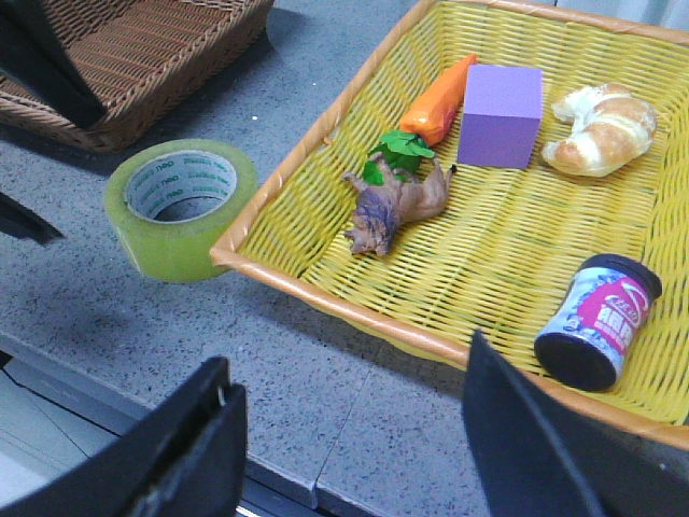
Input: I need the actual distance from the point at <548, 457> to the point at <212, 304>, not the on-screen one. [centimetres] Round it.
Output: 33
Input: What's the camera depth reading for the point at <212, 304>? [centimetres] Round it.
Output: 38
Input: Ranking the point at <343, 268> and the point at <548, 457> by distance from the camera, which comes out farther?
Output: point at <343, 268>
